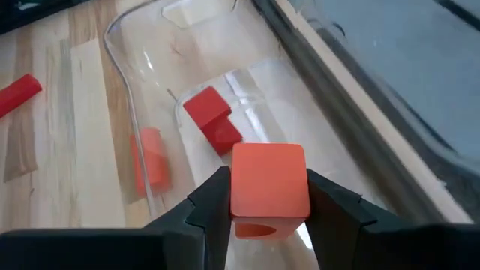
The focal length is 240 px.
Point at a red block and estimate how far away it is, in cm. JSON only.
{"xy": [16, 94], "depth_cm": 31.3}
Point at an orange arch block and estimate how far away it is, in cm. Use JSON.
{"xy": [268, 199], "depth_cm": 9.1}
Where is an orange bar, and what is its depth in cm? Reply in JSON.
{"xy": [155, 160], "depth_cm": 23.2}
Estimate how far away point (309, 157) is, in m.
0.231
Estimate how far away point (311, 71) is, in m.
0.257
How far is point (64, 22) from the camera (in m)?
0.392
